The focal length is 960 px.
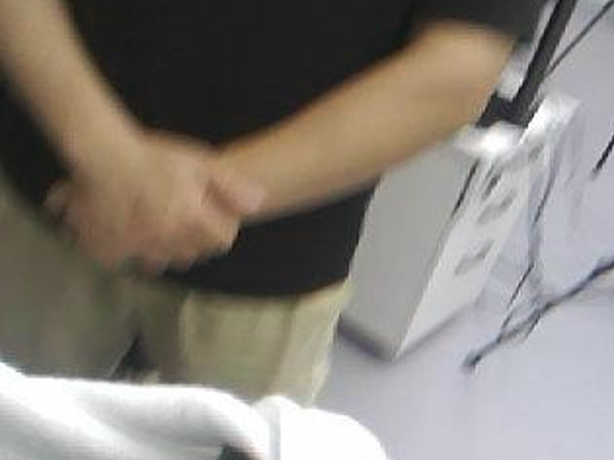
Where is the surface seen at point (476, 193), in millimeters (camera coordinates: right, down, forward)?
(330, -70, 1888)

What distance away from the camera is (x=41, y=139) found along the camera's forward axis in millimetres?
856

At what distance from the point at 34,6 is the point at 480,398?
1531 millimetres

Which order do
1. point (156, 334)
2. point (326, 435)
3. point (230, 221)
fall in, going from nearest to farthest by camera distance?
1. point (326, 435)
2. point (230, 221)
3. point (156, 334)

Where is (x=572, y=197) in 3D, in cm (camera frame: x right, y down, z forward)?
(80.0, -9.6, 294.5)

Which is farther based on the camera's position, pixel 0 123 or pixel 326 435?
pixel 0 123

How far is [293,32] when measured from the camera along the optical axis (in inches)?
28.79

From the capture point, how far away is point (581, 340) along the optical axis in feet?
7.766

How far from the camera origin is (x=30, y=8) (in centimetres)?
74.9

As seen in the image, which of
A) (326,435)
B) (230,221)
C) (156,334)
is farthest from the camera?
(156,334)

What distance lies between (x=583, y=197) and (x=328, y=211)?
2.268 metres

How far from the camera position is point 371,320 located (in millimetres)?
2070

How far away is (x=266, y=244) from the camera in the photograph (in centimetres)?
86.0

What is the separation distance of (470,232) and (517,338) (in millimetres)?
409

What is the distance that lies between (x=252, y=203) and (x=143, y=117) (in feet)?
0.444

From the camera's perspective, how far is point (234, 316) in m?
0.901

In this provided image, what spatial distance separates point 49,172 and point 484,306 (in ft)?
5.398

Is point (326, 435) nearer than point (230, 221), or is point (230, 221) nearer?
point (326, 435)

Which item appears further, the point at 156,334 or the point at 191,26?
the point at 156,334

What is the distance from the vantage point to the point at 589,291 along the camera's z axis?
255.5cm

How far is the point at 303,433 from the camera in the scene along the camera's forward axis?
11.7 cm

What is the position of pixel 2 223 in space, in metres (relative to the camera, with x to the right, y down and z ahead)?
(-0.296, -0.007, 0.930)

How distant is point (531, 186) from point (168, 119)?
1513 millimetres
